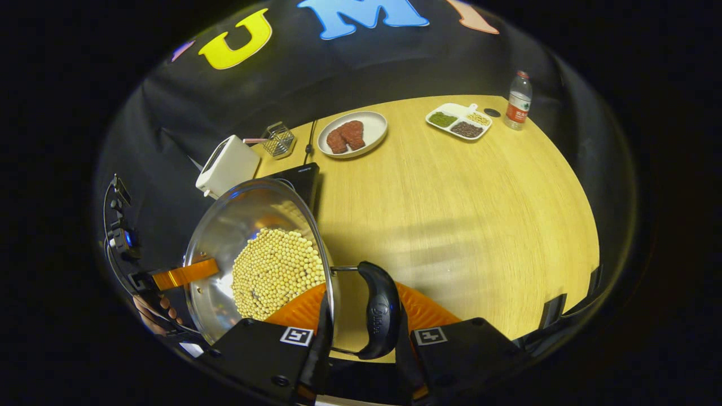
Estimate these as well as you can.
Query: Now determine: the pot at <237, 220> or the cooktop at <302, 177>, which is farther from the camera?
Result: the cooktop
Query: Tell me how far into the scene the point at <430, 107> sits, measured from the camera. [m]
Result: 0.462m
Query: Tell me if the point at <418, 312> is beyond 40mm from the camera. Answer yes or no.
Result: yes
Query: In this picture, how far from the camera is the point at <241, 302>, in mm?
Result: 178mm
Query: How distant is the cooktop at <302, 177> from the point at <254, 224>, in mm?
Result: 198mm
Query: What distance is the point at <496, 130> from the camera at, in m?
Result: 0.343m
